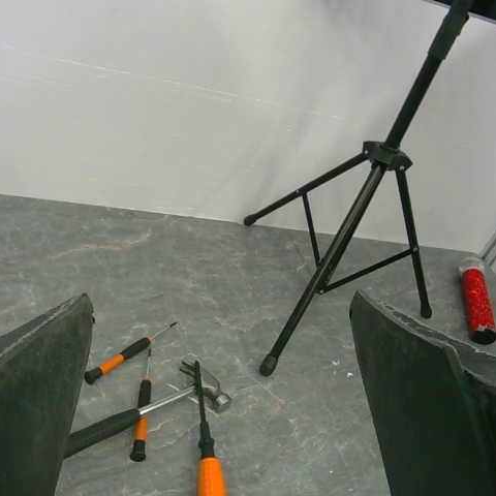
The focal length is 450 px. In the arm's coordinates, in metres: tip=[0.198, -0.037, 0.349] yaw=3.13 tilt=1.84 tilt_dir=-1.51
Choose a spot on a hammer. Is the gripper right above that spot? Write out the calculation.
Hammer: pixel (122, 421)
Going straight down, the gripper lands: below the image
Offset right in the image ≈ -0.026 m
Offset up in the image ≈ 0.159 m
Image right, in the arm's axes = (cos(yaw), sin(yaw)) = (cos(3.13), sin(3.13)) = (-1.000, 0.012)
Image up, in the arm's axes = (-sin(yaw), cos(yaw)) = (-0.012, -1.000)
Move = offset right × image right + offset up × image up = -0.026 × (-1.000, 0.012) + 0.159 × (-0.012, -1.000) = (0.024, -0.159) m
Goal = tip + move = (0.198, -0.037) + (0.024, -0.159) = (0.222, -0.196) m
Distance to move = √(0.024² + (-0.159)²) = 0.161 m
Lined up (within 0.02 m)? 0.161 ≥ 0.02, so no
